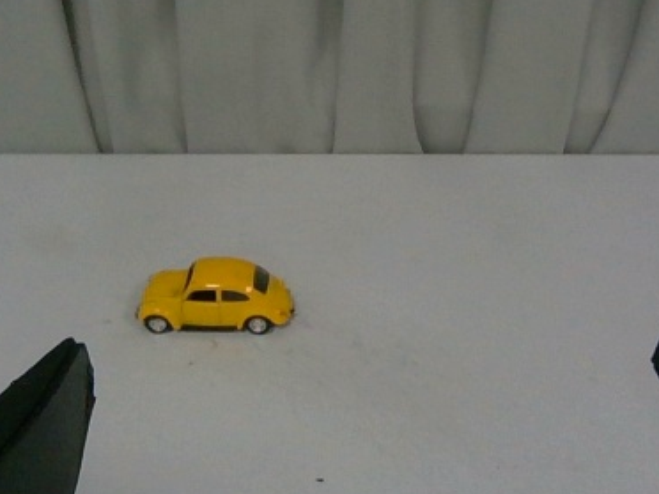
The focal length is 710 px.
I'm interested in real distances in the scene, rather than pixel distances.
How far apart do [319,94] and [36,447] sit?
0.56m

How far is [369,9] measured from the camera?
573 millimetres

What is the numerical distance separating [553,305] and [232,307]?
235mm

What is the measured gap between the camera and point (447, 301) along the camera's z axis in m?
0.53

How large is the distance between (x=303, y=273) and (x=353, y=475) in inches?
7.24

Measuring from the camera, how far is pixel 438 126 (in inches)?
26.04

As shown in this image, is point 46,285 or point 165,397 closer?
point 165,397

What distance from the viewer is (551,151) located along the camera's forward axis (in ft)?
2.19

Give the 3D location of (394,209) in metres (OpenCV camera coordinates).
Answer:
(0.056, -0.034, 0.628)

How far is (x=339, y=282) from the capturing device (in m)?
0.54

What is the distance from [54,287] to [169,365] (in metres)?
0.13

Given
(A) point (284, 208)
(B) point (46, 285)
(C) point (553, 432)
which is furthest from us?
(A) point (284, 208)

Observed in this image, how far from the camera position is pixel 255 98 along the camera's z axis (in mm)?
620

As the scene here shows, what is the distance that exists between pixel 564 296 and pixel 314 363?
0.650 ft

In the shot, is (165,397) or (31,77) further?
(31,77)

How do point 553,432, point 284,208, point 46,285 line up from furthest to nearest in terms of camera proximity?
point 284,208 → point 46,285 → point 553,432

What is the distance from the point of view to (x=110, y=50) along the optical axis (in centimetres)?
58.5

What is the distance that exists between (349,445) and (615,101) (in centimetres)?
41.3

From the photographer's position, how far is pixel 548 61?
0.61m

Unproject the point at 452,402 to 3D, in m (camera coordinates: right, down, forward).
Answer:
(0.075, 0.095, 0.448)

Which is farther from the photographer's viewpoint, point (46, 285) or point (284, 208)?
point (284, 208)

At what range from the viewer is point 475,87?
25.13 inches

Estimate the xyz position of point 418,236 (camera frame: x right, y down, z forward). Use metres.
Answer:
(0.074, -0.010, 0.596)
